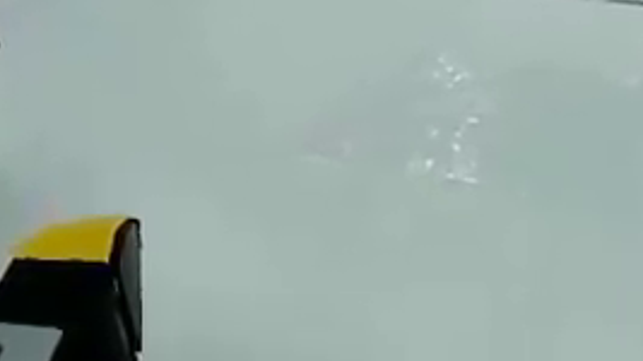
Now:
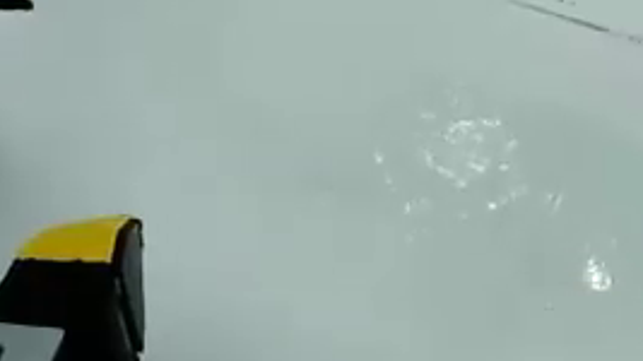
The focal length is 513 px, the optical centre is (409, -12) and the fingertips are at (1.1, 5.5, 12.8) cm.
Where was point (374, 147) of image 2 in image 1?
[363, 131]
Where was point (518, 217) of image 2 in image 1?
[508, 178]
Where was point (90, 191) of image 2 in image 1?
[92, 206]
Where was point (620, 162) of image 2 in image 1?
[597, 107]
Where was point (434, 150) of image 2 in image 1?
[417, 126]
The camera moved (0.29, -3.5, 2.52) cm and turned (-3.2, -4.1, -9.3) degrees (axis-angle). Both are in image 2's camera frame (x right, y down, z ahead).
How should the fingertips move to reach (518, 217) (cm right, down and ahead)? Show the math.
In image 1: (508, 178)
Lens distortion: too large to triangulate
Depth ~ 28.3 cm
Right of the camera ~ 6.6 cm
Down from the camera ~ 13.9 cm
From the fingertips = (right, down, depth) - fingertips = (6.6, 13.9, 28.3) - (1.1, 5.5, 12.8) = (5.5, 8.4, 15.5) cm
Between the fingers? no
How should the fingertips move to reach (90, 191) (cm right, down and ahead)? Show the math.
In image 1: (92, 206)
Lens distortion: too large to triangulate
Depth ~ 25.1 cm
Right of the camera ~ -19.5 cm
Down from the camera ~ 12.4 cm
From the fingertips = (right, down, depth) - fingertips = (-19.5, 12.4, 25.1) - (1.1, 5.5, 12.8) = (-20.6, 6.9, 12.3) cm
Between the fingers? no
